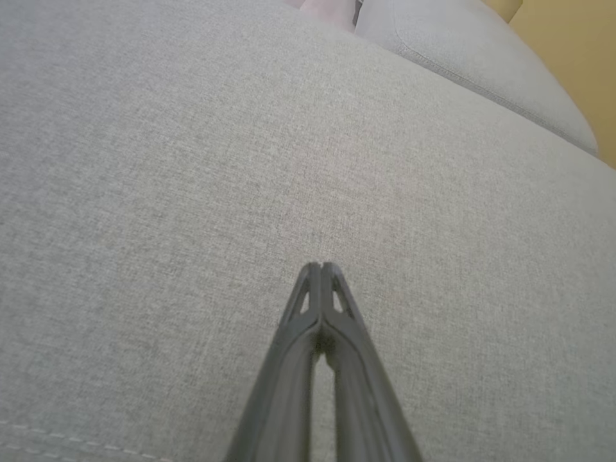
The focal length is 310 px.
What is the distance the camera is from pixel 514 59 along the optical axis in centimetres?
71.2

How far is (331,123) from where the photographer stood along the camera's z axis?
0.228 meters

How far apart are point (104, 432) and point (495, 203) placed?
0.267 m

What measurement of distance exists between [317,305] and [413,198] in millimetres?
149

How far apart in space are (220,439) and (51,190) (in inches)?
5.09

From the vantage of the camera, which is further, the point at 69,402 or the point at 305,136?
the point at 305,136

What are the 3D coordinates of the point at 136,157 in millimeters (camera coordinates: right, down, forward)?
(-87, -37, 162)

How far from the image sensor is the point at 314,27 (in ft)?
1.120

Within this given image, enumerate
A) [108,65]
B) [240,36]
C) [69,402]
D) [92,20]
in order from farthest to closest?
[240,36] → [92,20] → [108,65] → [69,402]

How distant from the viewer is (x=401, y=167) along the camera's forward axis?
22.3 centimetres

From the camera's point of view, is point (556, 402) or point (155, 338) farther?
point (556, 402)

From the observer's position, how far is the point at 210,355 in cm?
12.8

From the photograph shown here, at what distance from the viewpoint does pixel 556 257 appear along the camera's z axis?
222 millimetres

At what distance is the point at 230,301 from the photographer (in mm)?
139

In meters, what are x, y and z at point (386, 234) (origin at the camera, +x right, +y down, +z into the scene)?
(0.046, 0.002, 0.183)

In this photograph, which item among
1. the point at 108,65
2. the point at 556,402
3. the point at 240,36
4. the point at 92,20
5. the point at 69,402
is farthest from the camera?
the point at 240,36

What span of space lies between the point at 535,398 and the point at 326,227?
14.9 cm

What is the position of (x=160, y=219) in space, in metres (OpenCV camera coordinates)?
(-0.069, -0.005, 0.149)

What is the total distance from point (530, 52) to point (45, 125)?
47.85 inches

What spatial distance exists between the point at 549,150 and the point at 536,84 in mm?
468

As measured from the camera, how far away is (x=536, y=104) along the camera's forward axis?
2.056ft

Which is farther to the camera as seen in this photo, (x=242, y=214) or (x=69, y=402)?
(x=242, y=214)

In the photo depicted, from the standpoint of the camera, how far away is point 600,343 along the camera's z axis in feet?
0.630
